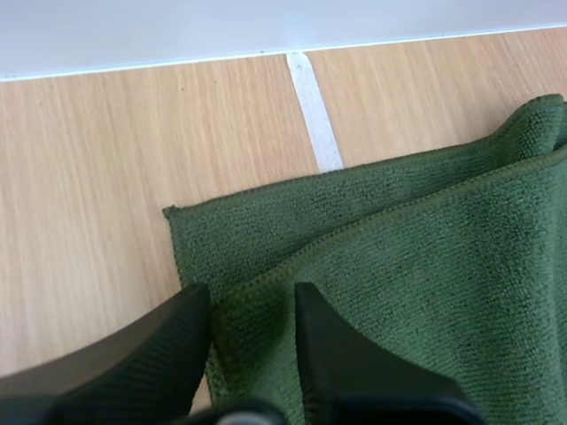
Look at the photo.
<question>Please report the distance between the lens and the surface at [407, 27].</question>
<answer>about 16.9 cm</answer>
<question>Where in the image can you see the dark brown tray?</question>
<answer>I can't see the dark brown tray here.</answer>
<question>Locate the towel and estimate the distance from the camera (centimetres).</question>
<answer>[399, 266], 14.8 cm</answer>
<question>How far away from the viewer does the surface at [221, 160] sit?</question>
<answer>about 14.6 cm</answer>
